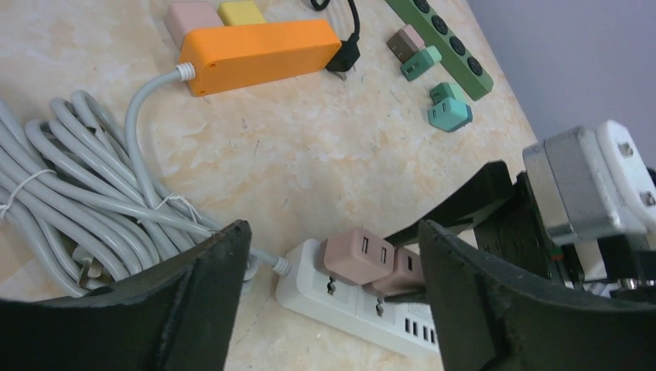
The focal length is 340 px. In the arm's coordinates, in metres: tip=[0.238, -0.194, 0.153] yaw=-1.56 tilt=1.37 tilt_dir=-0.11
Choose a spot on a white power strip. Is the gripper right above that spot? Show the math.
White power strip: pixel (392, 325)
Going straight down, the gripper lands at: (240, 281)
Error right in the picture ≈ 0.122 m
Error up in the picture ≈ -0.027 m
Picture right, in the arm's axes = (cos(yaw), sin(yaw)) = (cos(-1.56), sin(-1.56)) = (0.011, -1.000)
Picture up, in the arm's axes = (-sin(yaw), cos(yaw)) = (1.000, 0.011)
Move = error right · picture right + error up · picture up = 0.122 · (0.011, -1.000) + (-0.027) · (1.000, 0.011) = (-0.026, -0.122) m
New position = tip + move = (0.238, -0.194) + (-0.026, -0.122) = (0.212, -0.316) m
Distance to move = √((-0.026)² + (-0.122)²) = 0.125 m
Lined up (within 0.02 m)? 0.125 ≥ 0.02, so no
